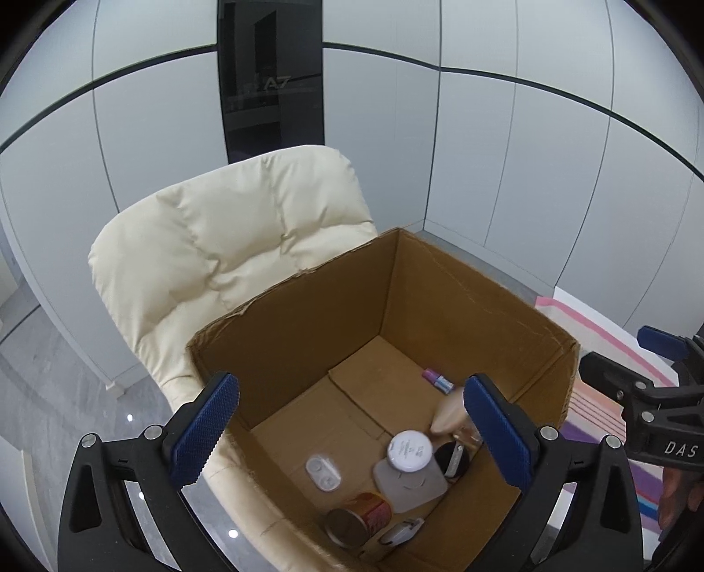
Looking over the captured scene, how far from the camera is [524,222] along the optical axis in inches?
44.01

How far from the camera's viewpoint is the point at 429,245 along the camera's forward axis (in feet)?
1.066

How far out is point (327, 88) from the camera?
0.754 meters

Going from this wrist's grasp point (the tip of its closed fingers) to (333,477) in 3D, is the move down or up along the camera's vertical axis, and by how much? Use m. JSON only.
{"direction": "down", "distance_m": 0.200}

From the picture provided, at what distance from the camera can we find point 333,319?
352 millimetres

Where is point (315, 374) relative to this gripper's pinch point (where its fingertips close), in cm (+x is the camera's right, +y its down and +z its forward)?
(-5.2, 8.2, 26.5)

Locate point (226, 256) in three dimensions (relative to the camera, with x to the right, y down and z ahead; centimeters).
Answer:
(-20.1, -6.7, 40.7)

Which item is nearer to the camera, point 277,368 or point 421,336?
point 277,368

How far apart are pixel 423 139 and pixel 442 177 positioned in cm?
26.2

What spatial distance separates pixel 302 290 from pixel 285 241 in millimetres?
248

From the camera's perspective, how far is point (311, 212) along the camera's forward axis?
476 millimetres

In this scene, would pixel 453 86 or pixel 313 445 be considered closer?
pixel 313 445

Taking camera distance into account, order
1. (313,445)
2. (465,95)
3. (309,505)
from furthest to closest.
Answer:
(465,95) → (313,445) → (309,505)

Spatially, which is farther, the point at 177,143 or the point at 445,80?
the point at 445,80

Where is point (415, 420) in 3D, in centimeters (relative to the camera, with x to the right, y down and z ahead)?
(9.9, 18.5, 36.7)

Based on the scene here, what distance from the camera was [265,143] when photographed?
754 mm

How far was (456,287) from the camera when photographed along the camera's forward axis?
324mm

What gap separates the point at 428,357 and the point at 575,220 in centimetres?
112.1

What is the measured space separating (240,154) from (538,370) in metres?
0.919

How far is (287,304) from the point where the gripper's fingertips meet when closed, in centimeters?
15.7

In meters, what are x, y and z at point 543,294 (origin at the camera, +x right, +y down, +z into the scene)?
(1.047, -0.015, 1.186)

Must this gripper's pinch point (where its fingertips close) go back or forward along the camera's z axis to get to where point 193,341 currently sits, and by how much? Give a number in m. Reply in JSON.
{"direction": "forward", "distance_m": 0.070}

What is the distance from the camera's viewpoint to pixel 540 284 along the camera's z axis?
1180mm

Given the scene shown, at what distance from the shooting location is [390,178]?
123.0 cm

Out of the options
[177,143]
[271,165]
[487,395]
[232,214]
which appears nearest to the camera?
[487,395]

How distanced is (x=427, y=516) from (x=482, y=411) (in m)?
0.298

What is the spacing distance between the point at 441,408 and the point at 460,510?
0.584 ft
